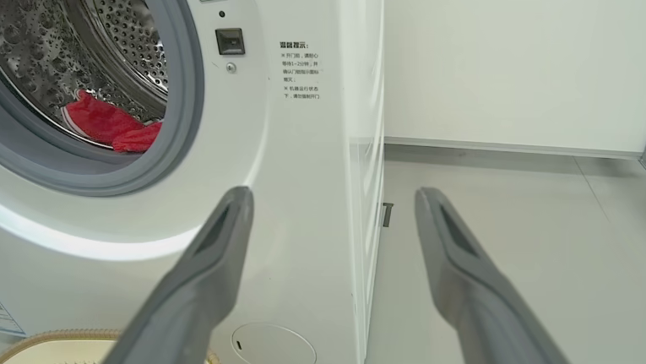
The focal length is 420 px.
the point at <51, 103> camera depth (m) ... 0.483
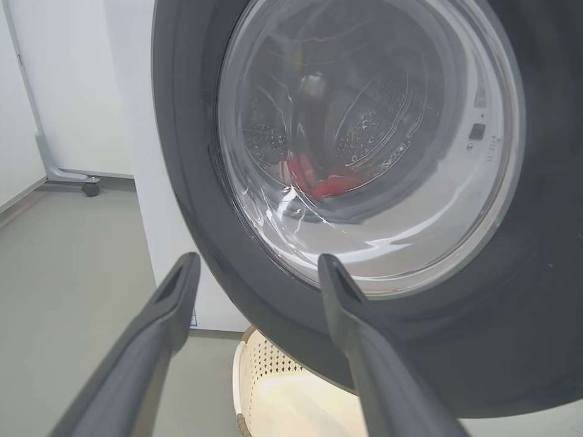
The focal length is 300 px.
the point at <30, 73> camera depth (m) ... 0.798
